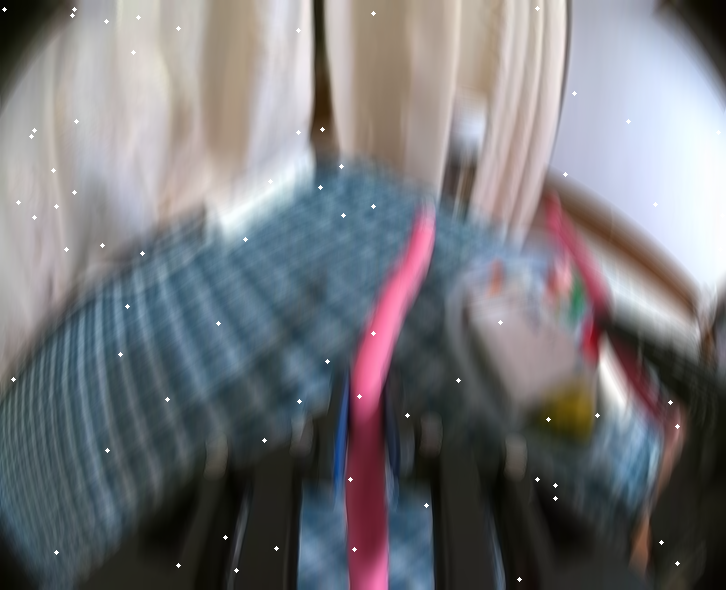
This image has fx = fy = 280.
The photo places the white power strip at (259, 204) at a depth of 34cm.
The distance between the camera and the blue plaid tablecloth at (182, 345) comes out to 22cm.
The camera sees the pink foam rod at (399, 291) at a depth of 14cm.
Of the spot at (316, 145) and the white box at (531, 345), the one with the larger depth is the spot at (316, 145).
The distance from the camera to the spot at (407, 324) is 23cm.
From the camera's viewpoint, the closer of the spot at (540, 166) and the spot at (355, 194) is the spot at (355, 194).
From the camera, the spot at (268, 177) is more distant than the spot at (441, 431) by 26cm.
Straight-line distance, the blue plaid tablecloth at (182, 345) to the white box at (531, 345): 28cm.
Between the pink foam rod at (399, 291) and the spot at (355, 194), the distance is 28cm.
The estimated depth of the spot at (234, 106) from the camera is 25cm.
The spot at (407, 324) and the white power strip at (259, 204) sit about 26cm from each other.
